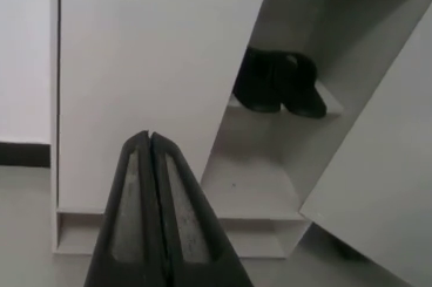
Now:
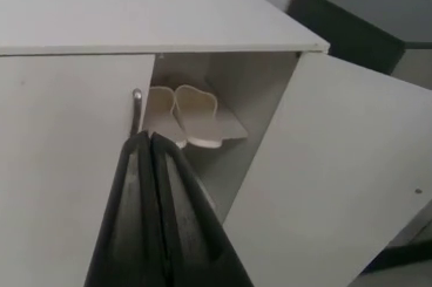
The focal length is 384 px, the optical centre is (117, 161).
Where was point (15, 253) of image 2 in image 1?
[107, 88]
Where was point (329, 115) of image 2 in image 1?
out of view
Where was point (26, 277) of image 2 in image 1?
[112, 135]
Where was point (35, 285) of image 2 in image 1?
[120, 153]
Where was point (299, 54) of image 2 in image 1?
out of view
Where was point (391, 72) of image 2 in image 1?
out of view
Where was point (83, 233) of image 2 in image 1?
[194, 77]
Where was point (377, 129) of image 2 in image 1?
out of view
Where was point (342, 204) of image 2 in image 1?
out of view
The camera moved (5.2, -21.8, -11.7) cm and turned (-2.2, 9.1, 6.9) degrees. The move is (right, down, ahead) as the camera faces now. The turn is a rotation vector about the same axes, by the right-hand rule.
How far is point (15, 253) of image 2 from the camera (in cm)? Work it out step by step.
Match in image 1: (107, 88)
Lens distortion: small
With the camera's turn undone = (107, 88) rotated by (2.2, -9.1, -6.9) degrees = (35, 77)
Shift in y = 77 - 253 = -176 px
Pixels from centre = 77 - 161 = -84 px
Depth = (focal length × move down - pixels from centre × move ahead) / shift = (384 × (-21.8) - (-84) × (-11.7)) / (-176) = (-8371.2 - 982.8) / (-176) = -9354 / (-176) = 53.1 cm
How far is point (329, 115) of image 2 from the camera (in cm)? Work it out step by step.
Match in image 1: out of view, so can't triangulate
Depth ≈ 46.0 cm
